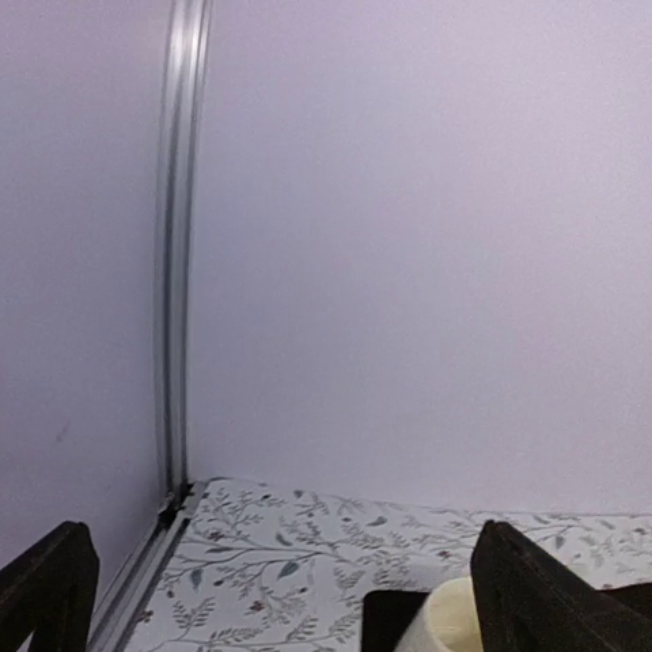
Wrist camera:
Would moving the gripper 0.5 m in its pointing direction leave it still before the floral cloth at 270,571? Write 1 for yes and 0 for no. 0
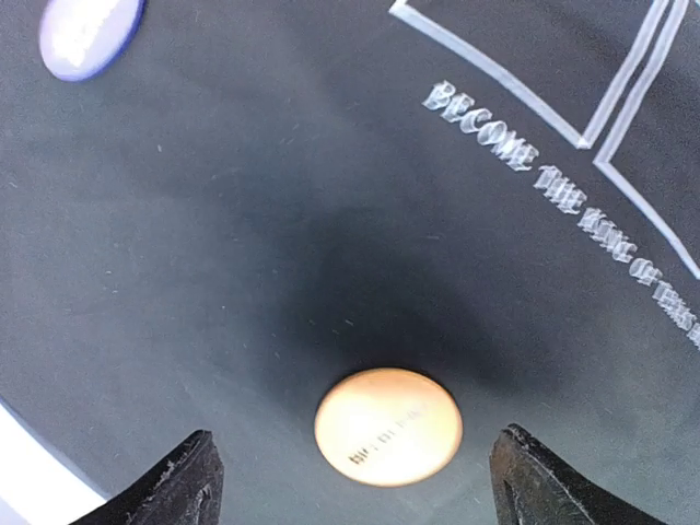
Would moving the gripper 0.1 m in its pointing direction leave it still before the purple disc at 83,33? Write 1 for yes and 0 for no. 0
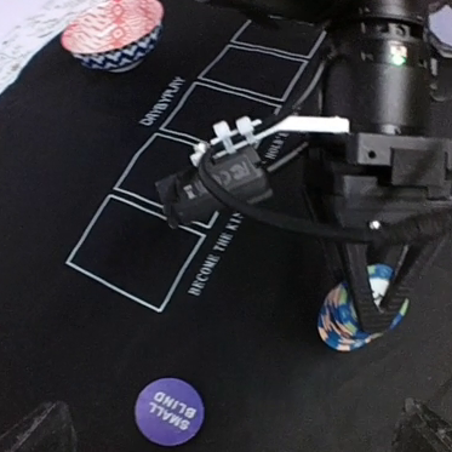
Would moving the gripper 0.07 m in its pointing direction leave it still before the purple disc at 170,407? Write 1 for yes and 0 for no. 1
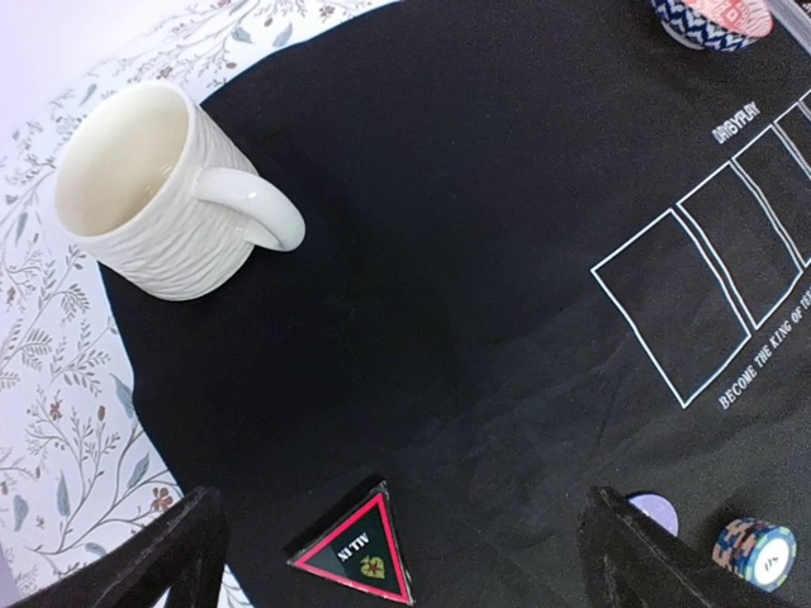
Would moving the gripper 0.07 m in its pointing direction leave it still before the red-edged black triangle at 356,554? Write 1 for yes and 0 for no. 0
